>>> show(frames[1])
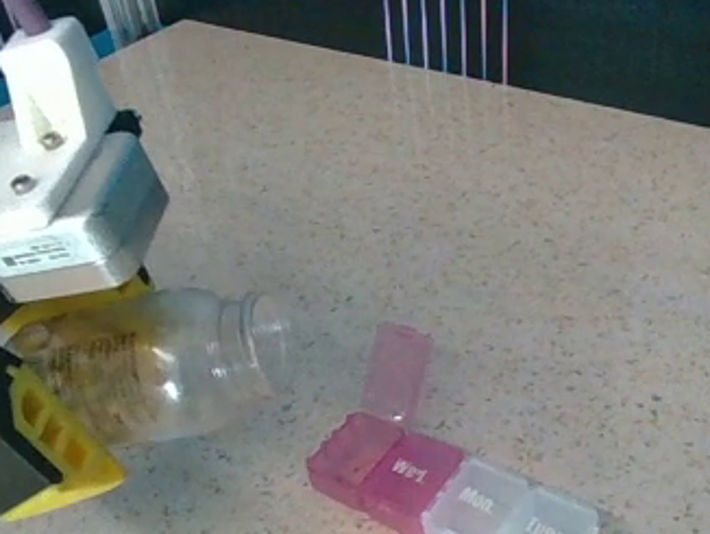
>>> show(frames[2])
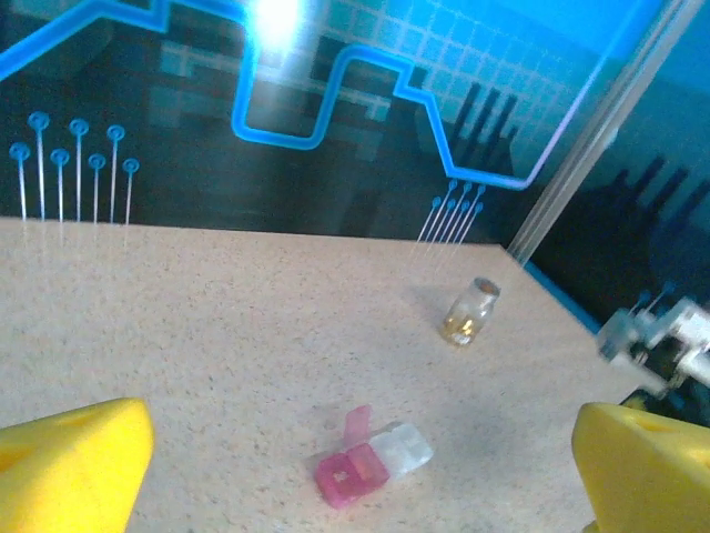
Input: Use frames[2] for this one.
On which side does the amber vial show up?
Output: right
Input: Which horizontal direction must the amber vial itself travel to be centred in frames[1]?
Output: right
